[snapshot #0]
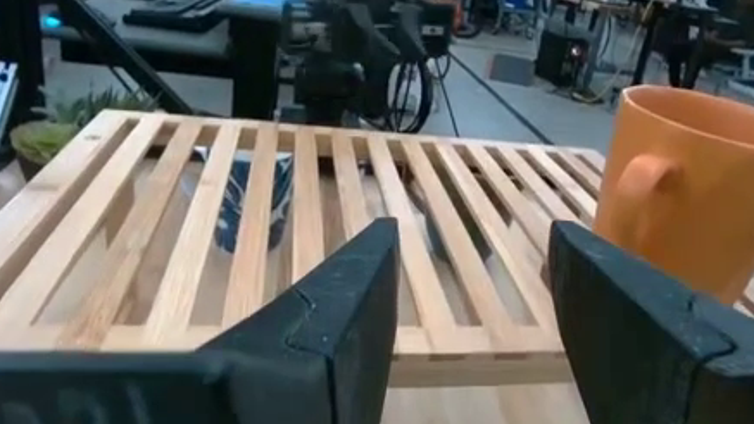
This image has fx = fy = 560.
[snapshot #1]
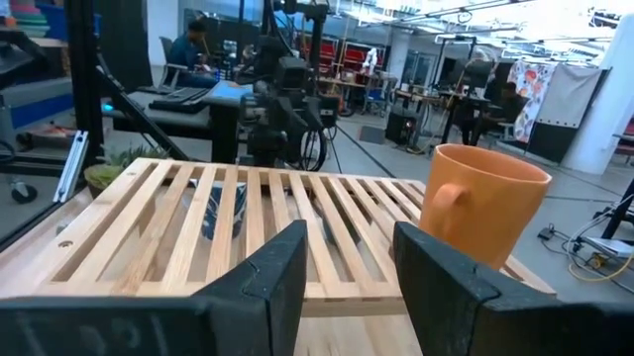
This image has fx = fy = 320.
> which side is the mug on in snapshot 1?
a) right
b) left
a) right
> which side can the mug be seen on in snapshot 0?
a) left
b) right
b) right
